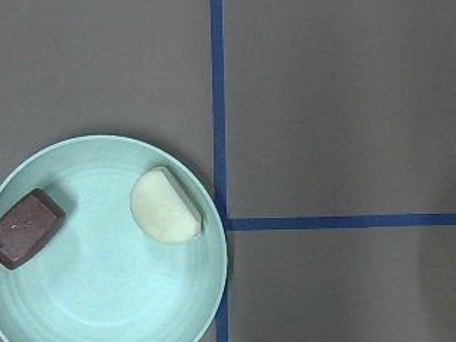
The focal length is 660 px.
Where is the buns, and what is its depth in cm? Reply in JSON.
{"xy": [164, 208], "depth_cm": 51.0}
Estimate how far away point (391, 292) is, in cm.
55.0
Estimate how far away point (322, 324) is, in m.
0.550
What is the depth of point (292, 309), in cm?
55.0
